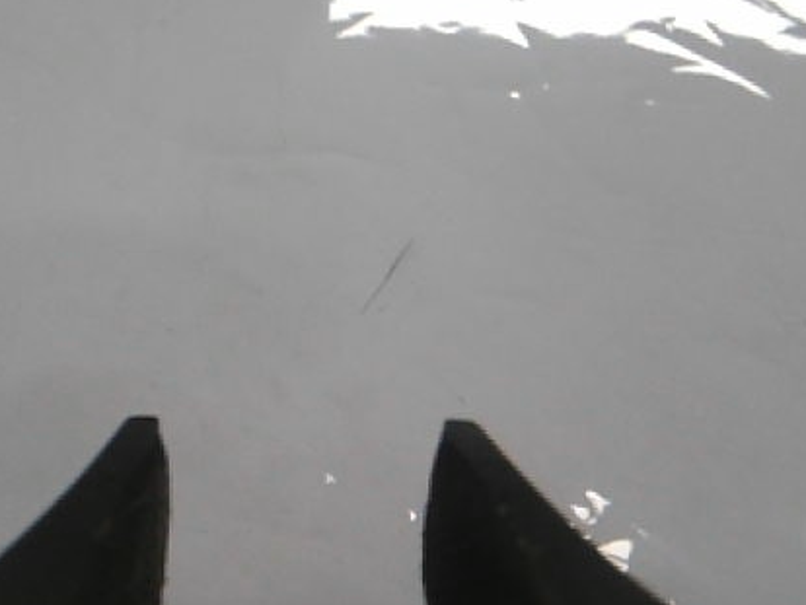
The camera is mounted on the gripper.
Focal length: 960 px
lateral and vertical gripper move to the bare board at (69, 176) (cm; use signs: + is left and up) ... [4, 1]
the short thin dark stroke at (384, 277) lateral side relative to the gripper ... right
